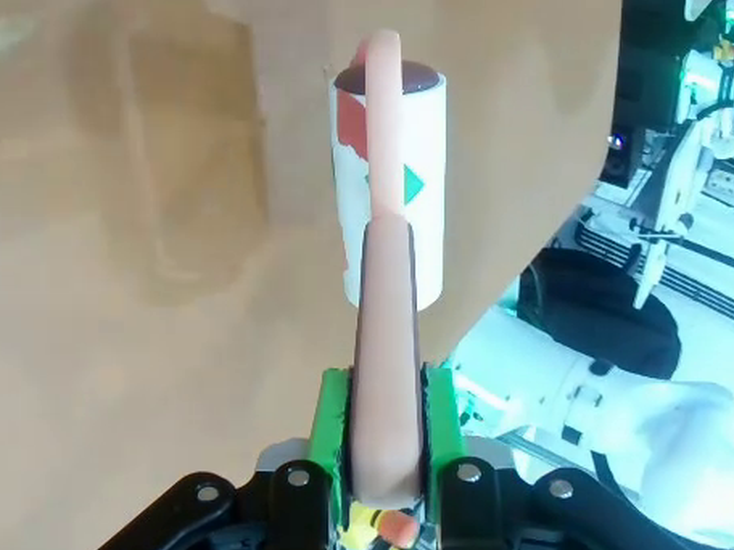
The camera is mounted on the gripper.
the table at 60,336 distance from viewpoint (m)	0.211
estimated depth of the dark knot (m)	dark knot not found
pixel of the roller	390,185
